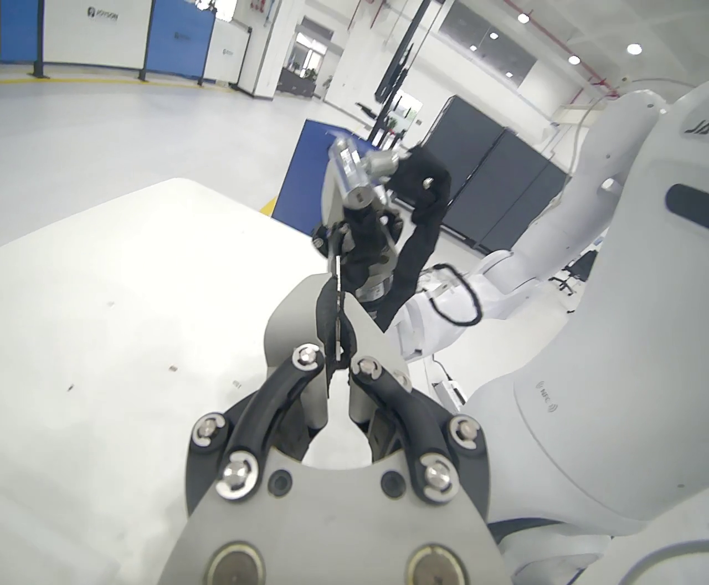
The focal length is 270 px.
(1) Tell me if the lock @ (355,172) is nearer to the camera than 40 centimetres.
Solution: yep
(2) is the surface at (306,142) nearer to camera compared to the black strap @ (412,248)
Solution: nope
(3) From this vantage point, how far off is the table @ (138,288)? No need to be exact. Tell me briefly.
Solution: In camera coordinates, the table @ (138,288) has a depth of 39 centimetres.
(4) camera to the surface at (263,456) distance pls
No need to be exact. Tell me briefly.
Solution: Seen from the camera, the surface at (263,456) lies at a depth of 6 centimetres.
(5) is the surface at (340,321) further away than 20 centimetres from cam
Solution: nope
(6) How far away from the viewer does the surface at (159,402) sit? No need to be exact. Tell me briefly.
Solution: The surface at (159,402) appears at a camera distance of 29 centimetres.
